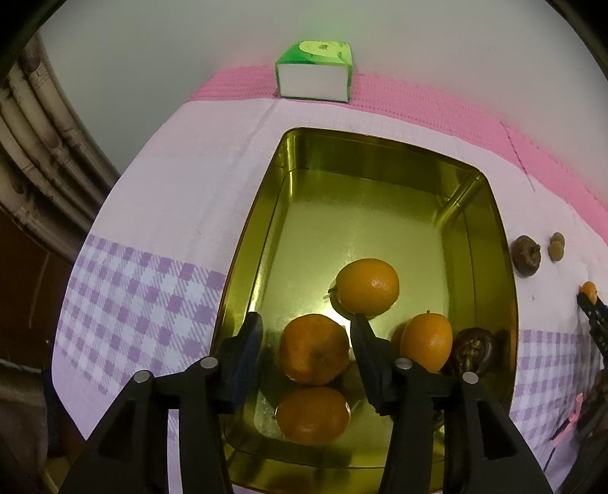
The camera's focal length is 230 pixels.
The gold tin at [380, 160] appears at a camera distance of 17.3 cm.
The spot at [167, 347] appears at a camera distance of 14.0 cm.
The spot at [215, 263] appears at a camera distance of 16.5 cm.
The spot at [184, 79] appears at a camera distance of 34.7 cm.
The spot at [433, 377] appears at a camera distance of 7.0 cm.
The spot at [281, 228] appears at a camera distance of 17.4 cm.
